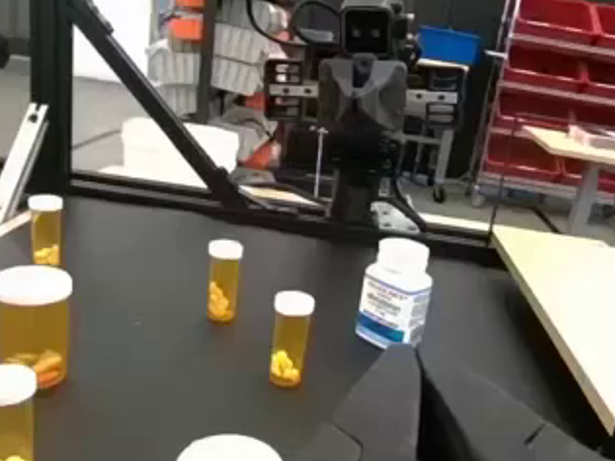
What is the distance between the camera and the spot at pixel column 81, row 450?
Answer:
approx. 35 cm
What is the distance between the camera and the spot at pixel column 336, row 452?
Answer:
approx. 7 cm
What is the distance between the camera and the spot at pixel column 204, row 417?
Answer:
approx. 39 cm
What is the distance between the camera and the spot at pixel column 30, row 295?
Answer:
approx. 38 cm
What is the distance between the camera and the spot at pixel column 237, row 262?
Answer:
approx. 50 cm
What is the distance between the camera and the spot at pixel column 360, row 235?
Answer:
approx. 74 cm
